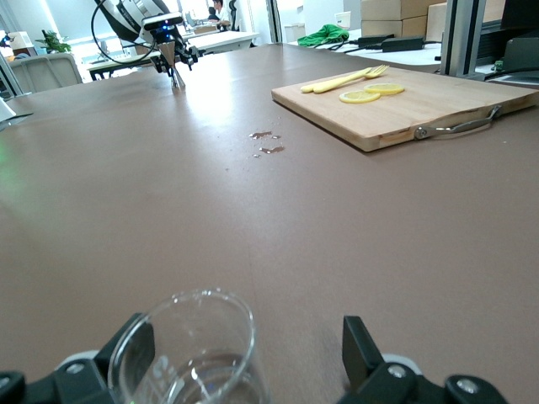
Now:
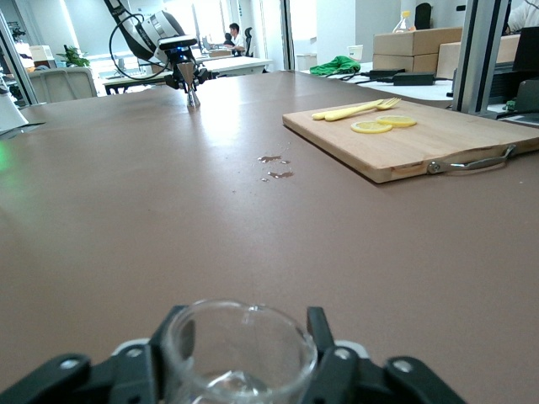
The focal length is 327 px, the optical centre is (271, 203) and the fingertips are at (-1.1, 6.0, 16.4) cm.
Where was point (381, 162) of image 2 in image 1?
[369, 131]
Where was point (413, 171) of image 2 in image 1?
[401, 137]
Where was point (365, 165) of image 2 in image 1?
[354, 135]
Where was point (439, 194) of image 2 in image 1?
[425, 158]
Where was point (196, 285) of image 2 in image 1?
[197, 259]
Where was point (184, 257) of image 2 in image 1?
[184, 235]
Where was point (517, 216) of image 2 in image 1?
[499, 175]
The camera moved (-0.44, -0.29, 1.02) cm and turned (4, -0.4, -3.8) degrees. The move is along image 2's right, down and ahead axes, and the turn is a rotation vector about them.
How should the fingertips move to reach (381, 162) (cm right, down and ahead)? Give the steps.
Same point in image 1: (369, 131)
Lens distortion: small
Without the rotation = (369, 131) rotated by (-4, 0.4, 3.8) degrees = (374, 161)
Disparity in x = 374 − 381 = -7 px, too small to triangulate
Depth ≈ 34.6 cm
Right of the camera = (x − centre x) × depth ÷ focal length = (381 − 271) × 34.6 ÷ 327 = 11.6 cm
Down from the camera = (y − centre y) × depth ÷ focal length = (162 − 203) × 34.6 ÷ 327 = -4.3 cm
From the fingertips = (right, down, depth) − fingertips = (11.6, -4.3, 34.6) − (-1.1, 6.0, 16.4) = (12.7, -10.3, 18.2) cm
Would closing now pinch that exact spot? no
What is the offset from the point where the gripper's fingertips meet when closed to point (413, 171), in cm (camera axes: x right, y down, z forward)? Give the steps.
Same point in image 1: (401, 137)
Lens distortion: small
Without the rotation = (401, 137) rotated by (-4, 0.4, 3.8) degrees = (406, 169)
Disparity in x = 406 − 413 = -7 px, too small to triangulate
Depth ≈ 34.2 cm
Right of the camera ≈ 15.0 cm
Down from the camera ≈ -3.4 cm
From the fingertips = (right, down, depth) − fingertips = (15.0, -3.4, 34.2) − (-1.1, 6.0, 16.4) = (16.1, -9.4, 17.8) cm
Would closing now pinch that exact spot? no
